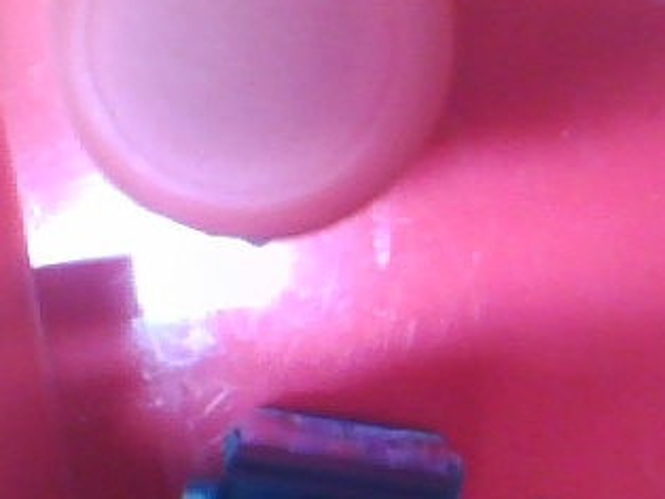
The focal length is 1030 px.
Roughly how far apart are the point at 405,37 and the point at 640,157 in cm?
9.4

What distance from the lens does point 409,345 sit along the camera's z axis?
0.592 feet

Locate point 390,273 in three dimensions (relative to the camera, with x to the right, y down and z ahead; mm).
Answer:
(10, 4, 180)

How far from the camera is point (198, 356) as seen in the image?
180 mm

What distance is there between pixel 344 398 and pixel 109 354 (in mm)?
42

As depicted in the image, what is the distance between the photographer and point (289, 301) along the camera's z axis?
0.590 ft

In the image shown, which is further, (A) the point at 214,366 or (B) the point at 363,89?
(A) the point at 214,366

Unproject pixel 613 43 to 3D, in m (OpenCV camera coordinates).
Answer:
(0.047, -0.034, 0.177)

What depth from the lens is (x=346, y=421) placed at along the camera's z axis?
0.177 m

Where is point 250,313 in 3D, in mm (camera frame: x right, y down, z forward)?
(-14, 11, 180)

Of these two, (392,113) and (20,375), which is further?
(20,375)

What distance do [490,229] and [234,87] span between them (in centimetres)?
9.1

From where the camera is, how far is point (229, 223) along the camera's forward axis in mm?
100

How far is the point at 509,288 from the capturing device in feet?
0.591

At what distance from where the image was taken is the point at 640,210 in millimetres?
179

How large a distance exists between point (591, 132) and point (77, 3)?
0.105m

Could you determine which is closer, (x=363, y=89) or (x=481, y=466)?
(x=363, y=89)

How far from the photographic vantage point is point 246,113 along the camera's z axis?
3.81 inches

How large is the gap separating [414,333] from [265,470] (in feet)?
0.152

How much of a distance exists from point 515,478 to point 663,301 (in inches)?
1.57

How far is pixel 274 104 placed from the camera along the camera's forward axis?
9.7 centimetres
